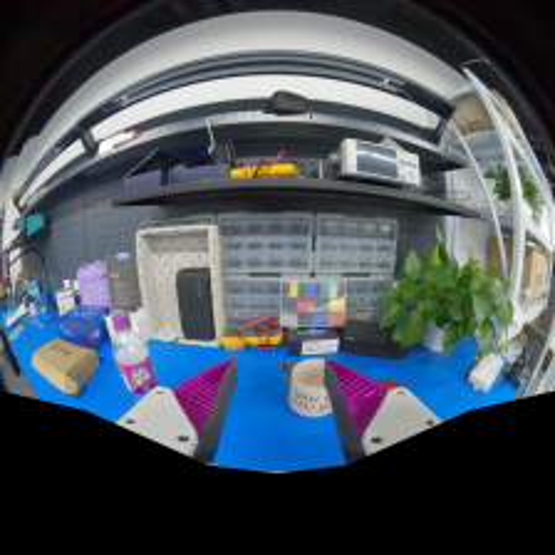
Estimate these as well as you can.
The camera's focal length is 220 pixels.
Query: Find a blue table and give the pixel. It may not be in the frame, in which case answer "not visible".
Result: (261, 427)
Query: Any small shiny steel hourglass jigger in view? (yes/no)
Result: no
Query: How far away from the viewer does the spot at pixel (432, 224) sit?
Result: 76.1 cm
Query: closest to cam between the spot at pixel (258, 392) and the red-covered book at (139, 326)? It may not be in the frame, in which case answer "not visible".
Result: not visible
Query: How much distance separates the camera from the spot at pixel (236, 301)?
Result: 66.6 cm
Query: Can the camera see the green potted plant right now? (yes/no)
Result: yes
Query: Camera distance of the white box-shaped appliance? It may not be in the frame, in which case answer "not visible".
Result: 39.8 cm
